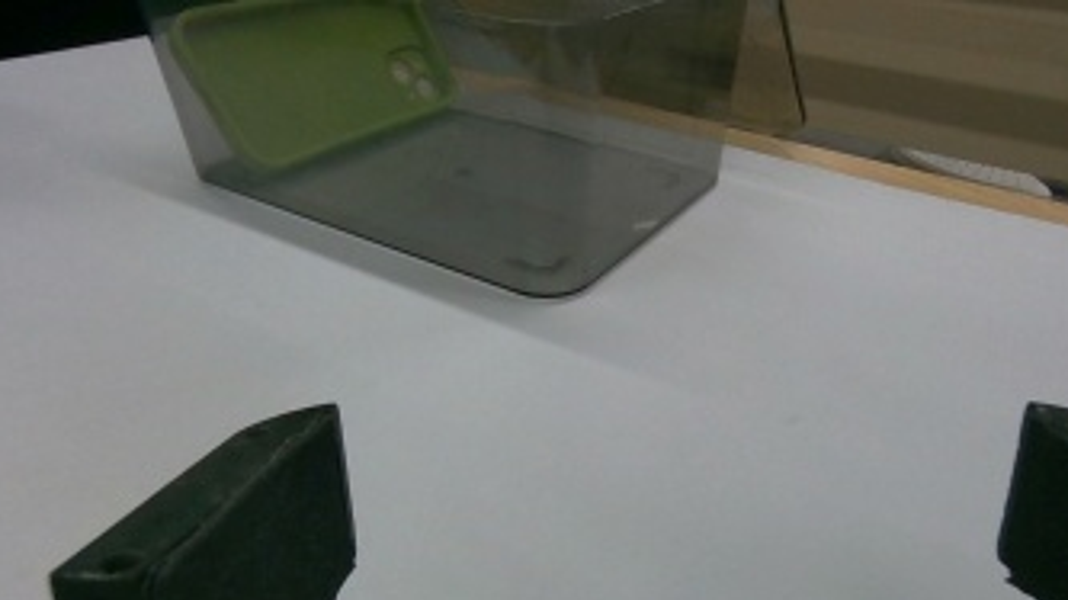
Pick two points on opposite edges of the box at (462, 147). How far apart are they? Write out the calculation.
Actual span ≈ 25.0 cm
Opposite edges: (190, 147), (720, 147)
Span in the image = 720 - 190 = 530 px
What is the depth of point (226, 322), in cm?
24.8
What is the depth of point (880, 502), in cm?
19.6
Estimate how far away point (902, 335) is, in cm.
26.3
